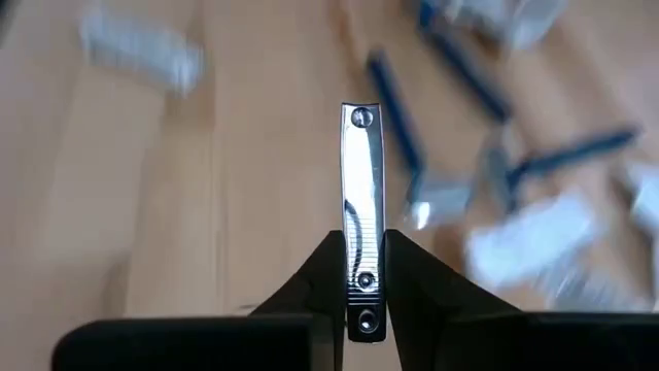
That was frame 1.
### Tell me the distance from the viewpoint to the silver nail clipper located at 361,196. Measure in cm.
Roughly 9.8 cm from the viewpoint.

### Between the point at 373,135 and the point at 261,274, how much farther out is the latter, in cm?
5.6 cm.

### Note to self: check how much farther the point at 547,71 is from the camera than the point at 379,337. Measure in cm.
Roughly 15.0 cm.

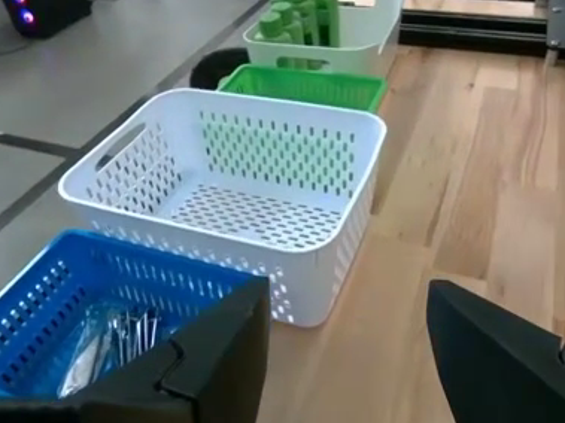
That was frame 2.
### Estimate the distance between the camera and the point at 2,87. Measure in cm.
It's about 271.1 cm away.

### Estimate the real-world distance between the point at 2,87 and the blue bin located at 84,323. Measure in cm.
Best guess: 284.9 cm.

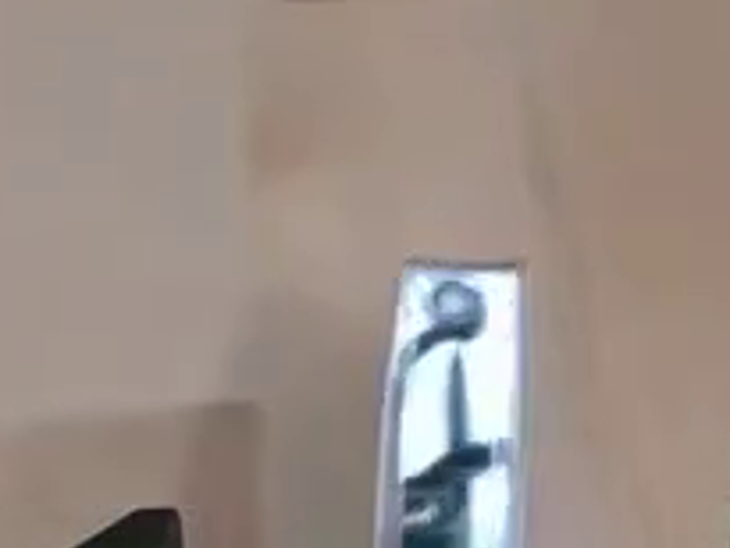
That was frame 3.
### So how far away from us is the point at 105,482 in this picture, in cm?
Looks like 14.6 cm.

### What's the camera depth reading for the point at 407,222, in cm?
16.4 cm or so.

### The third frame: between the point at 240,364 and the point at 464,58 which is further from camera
That's the point at 464,58.

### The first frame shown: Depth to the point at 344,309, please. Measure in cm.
The camera is 8.1 cm from the point at 344,309.

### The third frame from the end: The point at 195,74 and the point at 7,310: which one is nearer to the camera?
Closer: the point at 7,310

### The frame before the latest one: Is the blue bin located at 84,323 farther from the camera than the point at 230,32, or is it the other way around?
The point at 230,32 is the farther one.

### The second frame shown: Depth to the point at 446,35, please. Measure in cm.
61.0 cm or so.

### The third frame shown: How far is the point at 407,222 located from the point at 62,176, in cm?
That's roughly 5.2 cm.

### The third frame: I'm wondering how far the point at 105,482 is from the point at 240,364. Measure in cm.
They're about 2.3 cm apart.

